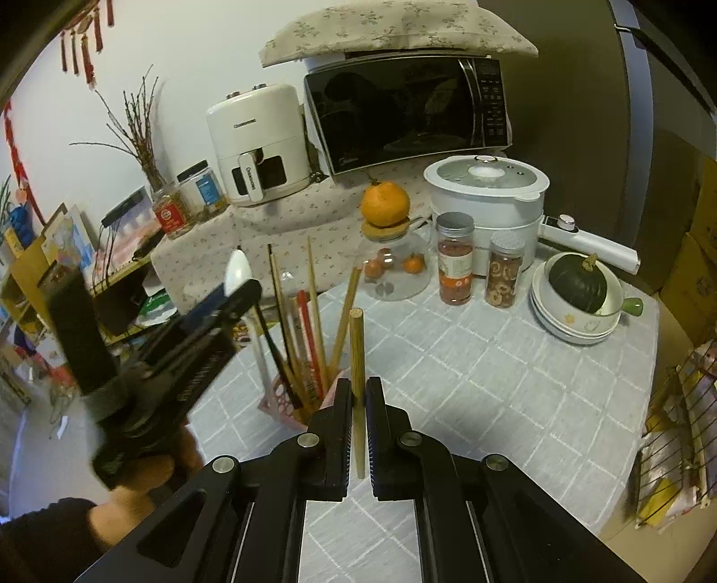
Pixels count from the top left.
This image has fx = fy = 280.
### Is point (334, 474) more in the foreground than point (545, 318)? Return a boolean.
True

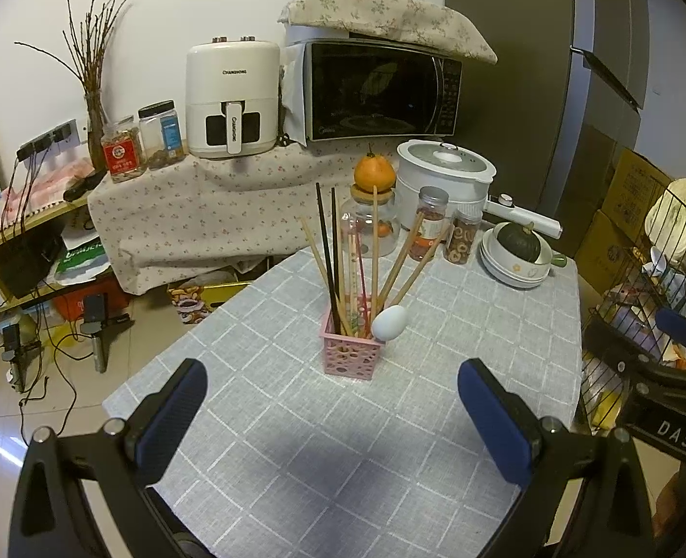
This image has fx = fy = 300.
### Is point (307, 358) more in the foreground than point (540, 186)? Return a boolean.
True

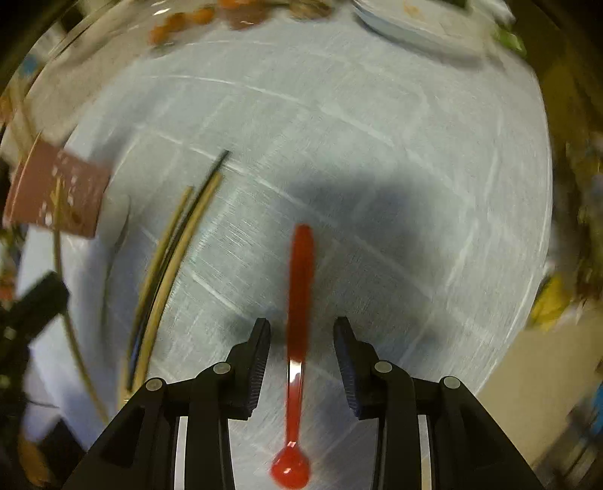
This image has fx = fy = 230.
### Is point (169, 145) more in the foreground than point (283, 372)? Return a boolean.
False

